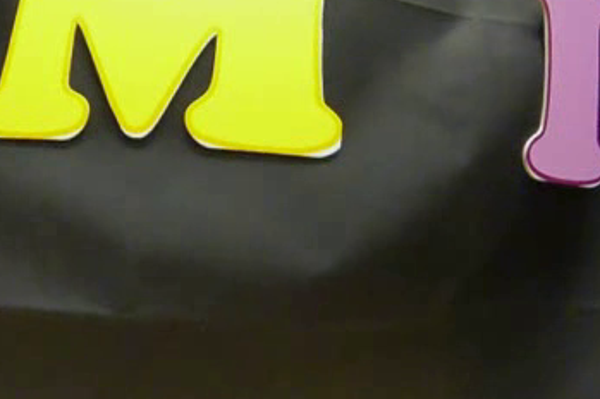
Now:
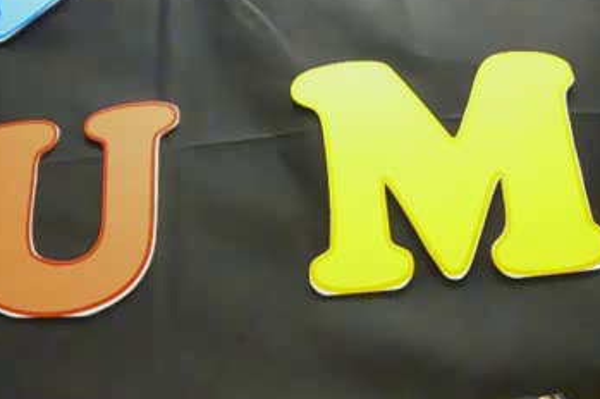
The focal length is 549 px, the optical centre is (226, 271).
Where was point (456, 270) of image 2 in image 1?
[138, 128]
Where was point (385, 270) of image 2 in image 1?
[54, 117]
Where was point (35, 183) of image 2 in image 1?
out of view
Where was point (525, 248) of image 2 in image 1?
[227, 115]
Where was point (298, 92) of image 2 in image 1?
out of view
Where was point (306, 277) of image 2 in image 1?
out of view
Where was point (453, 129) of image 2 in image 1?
out of view
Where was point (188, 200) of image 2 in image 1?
out of view
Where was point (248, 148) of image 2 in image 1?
out of view
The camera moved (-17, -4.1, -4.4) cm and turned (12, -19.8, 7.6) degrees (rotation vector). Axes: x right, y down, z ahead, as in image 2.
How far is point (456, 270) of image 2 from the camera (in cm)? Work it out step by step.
In image 1: (138, 128)
Lens distortion: too large to triangulate
Depth by eye ≈ 54.5 cm
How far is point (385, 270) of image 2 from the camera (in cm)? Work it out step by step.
In image 1: (54, 117)
Lens distortion: too large to triangulate
Depth by eye ≈ 55.7 cm
